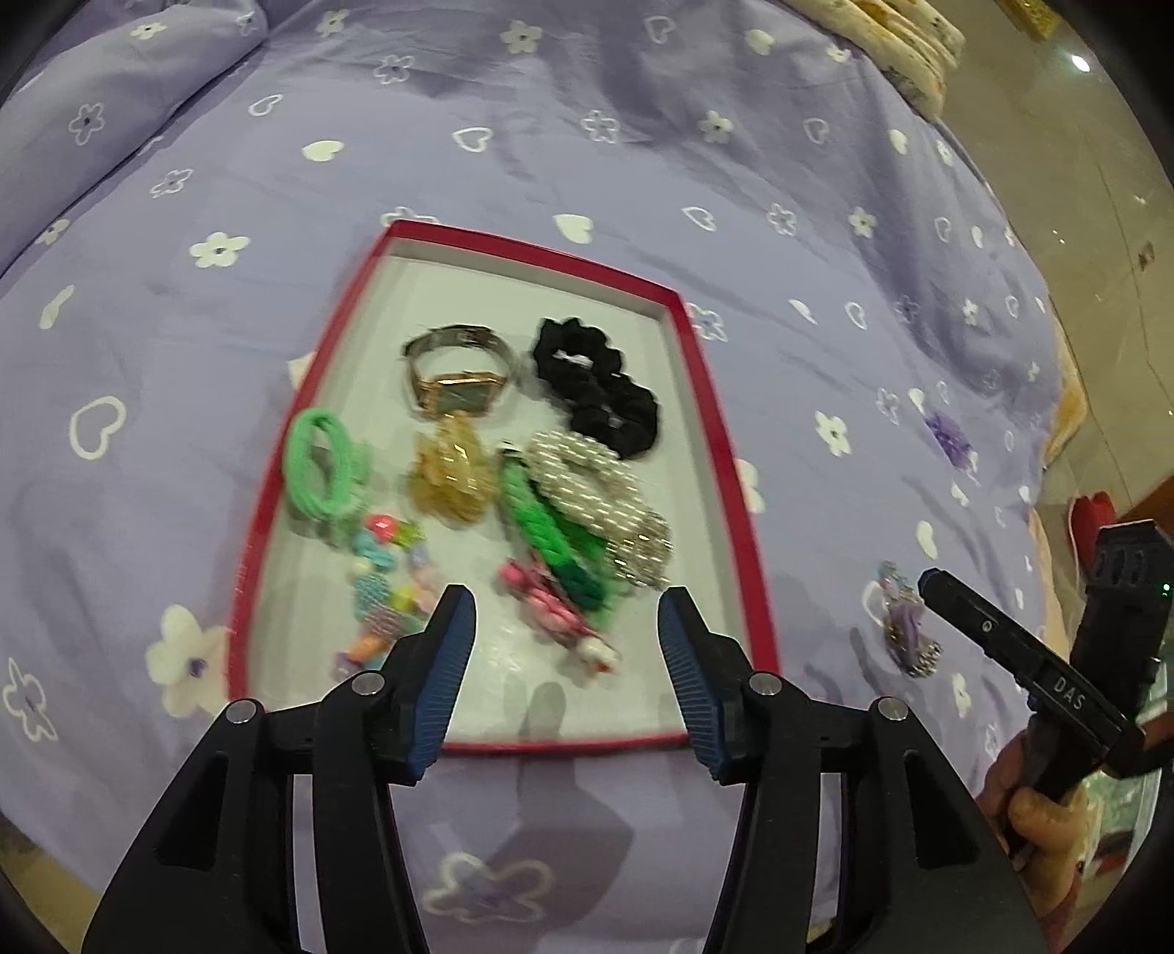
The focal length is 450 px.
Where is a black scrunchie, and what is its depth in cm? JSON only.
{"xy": [595, 390], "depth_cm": 23.4}
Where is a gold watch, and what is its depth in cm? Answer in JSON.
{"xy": [459, 379], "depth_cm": 20.1}
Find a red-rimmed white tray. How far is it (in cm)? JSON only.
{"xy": [723, 448], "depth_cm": 23.8}
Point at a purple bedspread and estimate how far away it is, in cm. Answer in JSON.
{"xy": [514, 147], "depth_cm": 34.3}
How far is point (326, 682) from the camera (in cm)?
13.6
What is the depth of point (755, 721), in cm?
7.0
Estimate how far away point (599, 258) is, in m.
0.348
